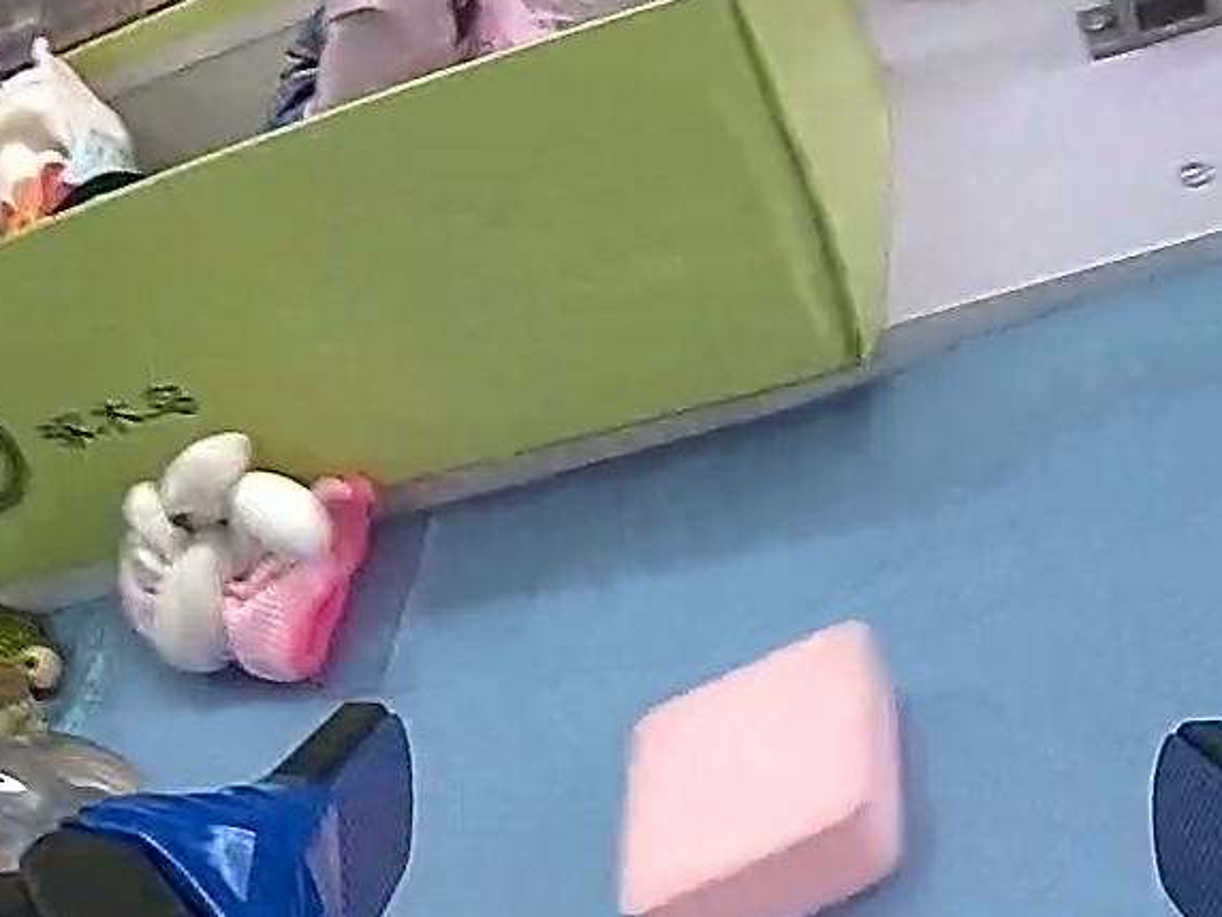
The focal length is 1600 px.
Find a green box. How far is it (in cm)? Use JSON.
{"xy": [406, 291], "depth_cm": 33.3}
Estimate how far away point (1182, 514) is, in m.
0.293
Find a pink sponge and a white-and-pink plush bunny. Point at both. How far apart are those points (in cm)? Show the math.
Pink sponge: at (763, 826), depth ≈ 24.3 cm
White-and-pink plush bunny: at (236, 558), depth ≈ 34.3 cm
Gap in the image plane ≈ 12.5 cm
Depth gap = 34.3 − 24.3 = 10.0 cm
Total distance = √(gap in the image plane² + depth gap²) = √(12.5² + 10.0²) = 16.0 cm
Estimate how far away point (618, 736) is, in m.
0.298
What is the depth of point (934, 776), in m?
0.265
